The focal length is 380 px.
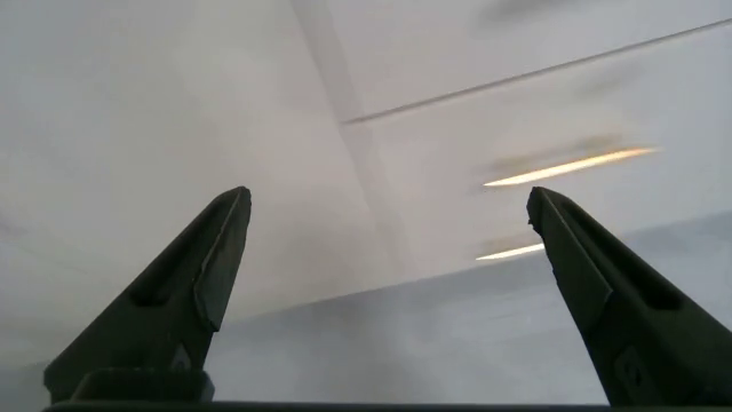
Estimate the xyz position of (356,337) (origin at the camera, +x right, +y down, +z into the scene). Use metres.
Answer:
(-0.019, 0.283, 0.812)

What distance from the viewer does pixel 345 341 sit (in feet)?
2.663

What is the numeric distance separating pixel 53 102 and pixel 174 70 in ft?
0.311

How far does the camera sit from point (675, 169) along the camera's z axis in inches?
19.01

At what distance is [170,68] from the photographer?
0.263 m

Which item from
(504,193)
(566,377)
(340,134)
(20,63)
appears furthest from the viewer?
(566,377)

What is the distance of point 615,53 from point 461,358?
608 mm

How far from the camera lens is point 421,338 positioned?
77.9cm

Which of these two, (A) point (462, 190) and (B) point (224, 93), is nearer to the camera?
(B) point (224, 93)

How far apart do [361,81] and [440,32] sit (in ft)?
0.225

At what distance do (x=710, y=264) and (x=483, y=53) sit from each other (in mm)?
766

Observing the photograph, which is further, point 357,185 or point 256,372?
point 256,372

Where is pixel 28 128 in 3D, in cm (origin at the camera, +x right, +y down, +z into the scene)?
(-26.0, -5.9, 28.9)

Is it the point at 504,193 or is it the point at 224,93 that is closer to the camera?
the point at 224,93

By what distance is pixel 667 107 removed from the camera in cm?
37.9

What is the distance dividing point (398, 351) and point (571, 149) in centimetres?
53.9

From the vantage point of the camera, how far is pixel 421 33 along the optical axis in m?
0.272

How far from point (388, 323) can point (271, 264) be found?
371mm

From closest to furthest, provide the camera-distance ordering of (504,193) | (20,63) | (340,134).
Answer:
1. (20,63)
2. (340,134)
3. (504,193)

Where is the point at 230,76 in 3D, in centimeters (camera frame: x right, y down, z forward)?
(-9.9, -9.5, 27.6)

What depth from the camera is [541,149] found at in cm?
40.1

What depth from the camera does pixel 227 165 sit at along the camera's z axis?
0.353 metres

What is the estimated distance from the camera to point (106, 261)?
468 mm
